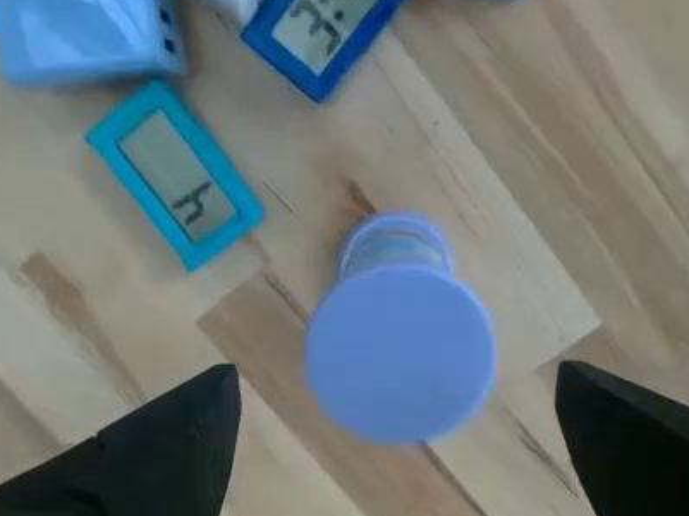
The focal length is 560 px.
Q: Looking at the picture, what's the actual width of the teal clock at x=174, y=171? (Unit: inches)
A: Looks like 1.5 inches.
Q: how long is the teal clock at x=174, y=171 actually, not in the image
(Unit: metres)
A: Best guess, 0.063 metres.
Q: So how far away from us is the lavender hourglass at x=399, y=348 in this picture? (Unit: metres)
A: Close to 0.124 metres.
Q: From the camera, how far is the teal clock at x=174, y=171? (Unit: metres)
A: Roughly 0.206 metres.
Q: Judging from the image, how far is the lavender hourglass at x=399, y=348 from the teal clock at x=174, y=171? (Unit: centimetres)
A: That's roughly 12.5 centimetres.
